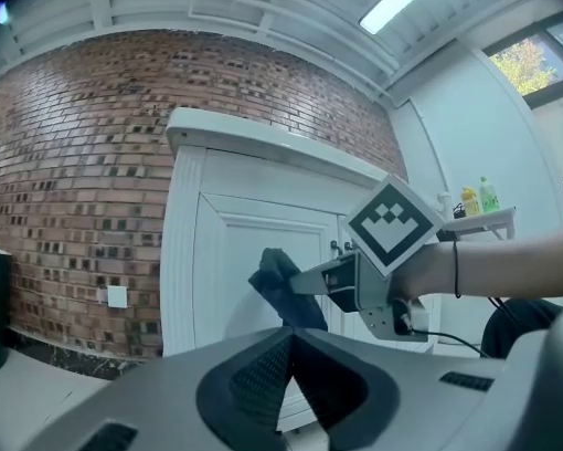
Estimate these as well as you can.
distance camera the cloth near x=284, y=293 about 21.6 centimeters
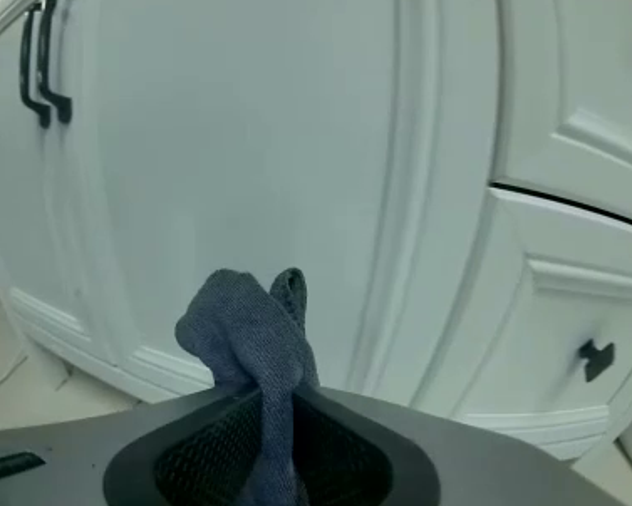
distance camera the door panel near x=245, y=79 about 11.3 centimeters
